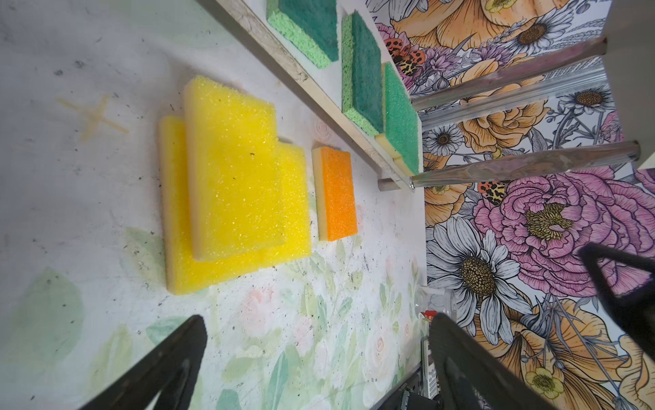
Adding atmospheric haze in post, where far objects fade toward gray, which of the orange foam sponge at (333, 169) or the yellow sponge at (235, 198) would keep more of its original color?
the yellow sponge
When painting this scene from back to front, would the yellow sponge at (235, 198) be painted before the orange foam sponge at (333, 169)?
no
